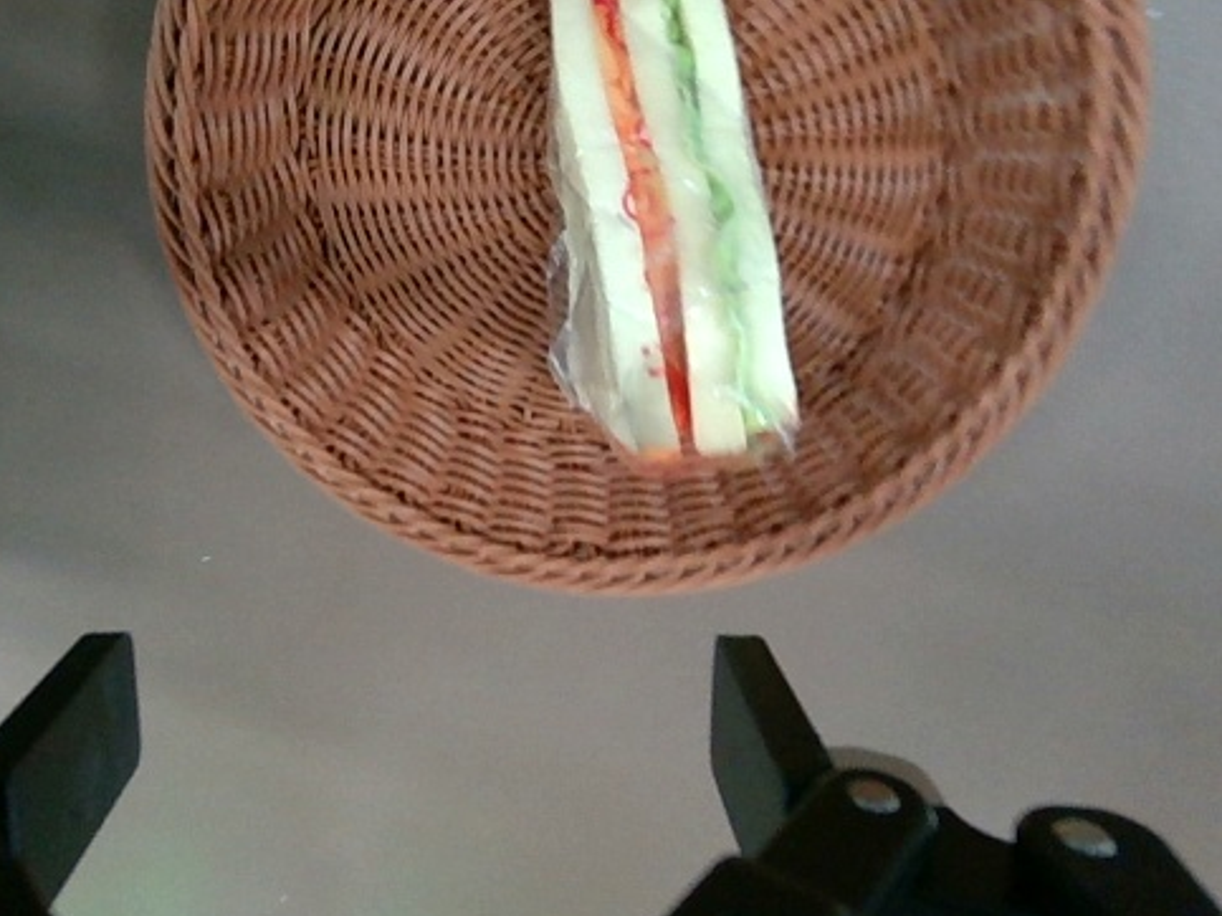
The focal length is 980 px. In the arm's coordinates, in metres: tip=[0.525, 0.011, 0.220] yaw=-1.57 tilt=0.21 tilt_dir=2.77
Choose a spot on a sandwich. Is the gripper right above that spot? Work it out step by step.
Sandwich: at (676, 352)
Going straight down, the gripper lands at: (510, 279)
Error right in the image ≈ 0.049 m
Error up in the image ≈ 0.013 m, ignoring height (the point only appears below the landing spot because of the viewpoint)
Image right, in the arm's axes = (cos(yaw), sin(yaw)) = (cos(-1.57), sin(-1.57)) = (0.001, -1.000)
Image up, in the arm's axes = (-sin(yaw), cos(yaw)) = (1.000, 0.001)
Move = error right * image right + error up * image up = 0.049 * (0.001, -1.000) + 0.013 * (1.000, 0.001) = (0.013, -0.049) m
New position = tip + move = (0.525, 0.011) + (0.013, -0.049) = (0.538, -0.038) m
Distance to move = sqrt(0.013^2 + (-0.049)^2) = 0.051 m
Lined up (within 0.02 m)? 0.051 >= 0.02, so no
